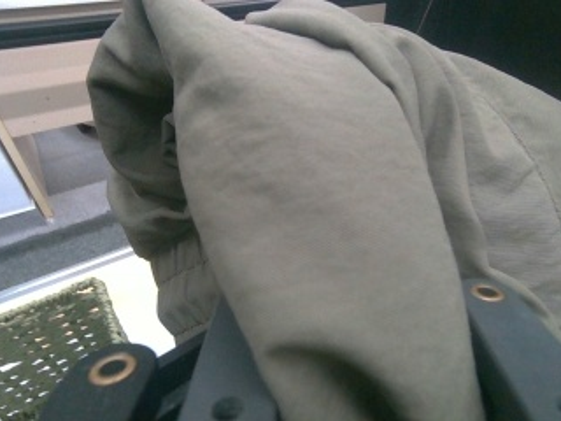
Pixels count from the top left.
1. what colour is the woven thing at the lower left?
It's dark green.
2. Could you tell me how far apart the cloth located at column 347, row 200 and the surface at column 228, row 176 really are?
22 millimetres
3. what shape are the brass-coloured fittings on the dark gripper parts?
round, like rings
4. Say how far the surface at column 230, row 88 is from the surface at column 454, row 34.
1552 millimetres
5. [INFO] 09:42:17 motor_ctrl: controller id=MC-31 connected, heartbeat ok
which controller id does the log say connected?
MC-31
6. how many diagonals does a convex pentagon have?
A convex pentagon has five diagonals.
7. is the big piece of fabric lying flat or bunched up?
It's bunched up, with loose folds.
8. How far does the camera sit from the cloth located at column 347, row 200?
65 millimetres
